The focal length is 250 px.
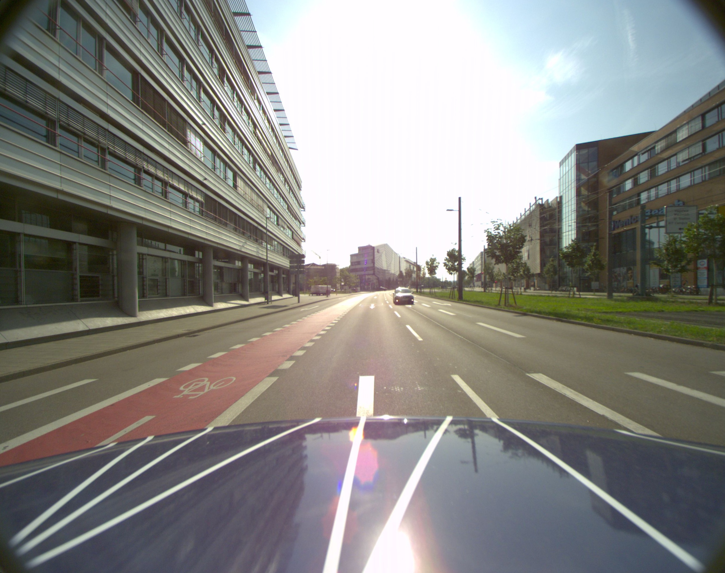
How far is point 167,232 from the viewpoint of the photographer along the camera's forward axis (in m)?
12.1

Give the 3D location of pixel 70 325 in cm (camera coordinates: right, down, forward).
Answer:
(-967, 118, 838)

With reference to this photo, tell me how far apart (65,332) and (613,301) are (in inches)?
1306

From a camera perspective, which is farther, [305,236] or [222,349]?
[305,236]

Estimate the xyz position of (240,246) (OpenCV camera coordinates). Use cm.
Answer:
(-963, -336, 1992)

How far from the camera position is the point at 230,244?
18.2 metres

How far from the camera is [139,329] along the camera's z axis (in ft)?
35.1

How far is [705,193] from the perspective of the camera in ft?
100

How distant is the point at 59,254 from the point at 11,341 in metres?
3.55

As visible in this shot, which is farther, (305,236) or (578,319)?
(305,236)

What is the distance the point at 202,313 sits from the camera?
15.2m

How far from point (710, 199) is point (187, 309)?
179ft

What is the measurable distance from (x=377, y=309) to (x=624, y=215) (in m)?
50.6

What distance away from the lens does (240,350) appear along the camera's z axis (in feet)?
24.4

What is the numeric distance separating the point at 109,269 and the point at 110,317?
3881 mm

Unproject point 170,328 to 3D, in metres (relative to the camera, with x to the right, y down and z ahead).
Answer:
(-8.26, 1.69, 10.89)

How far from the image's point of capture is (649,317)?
12.1 meters

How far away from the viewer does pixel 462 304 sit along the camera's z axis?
2016 centimetres

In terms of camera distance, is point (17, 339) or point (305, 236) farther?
point (305, 236)

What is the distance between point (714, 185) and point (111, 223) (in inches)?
2177

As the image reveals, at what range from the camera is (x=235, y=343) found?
841 cm

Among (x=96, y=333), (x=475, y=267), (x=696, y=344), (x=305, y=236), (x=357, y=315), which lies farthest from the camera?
(x=475, y=267)

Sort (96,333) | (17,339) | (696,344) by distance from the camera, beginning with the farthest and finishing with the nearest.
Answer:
(96,333)
(17,339)
(696,344)
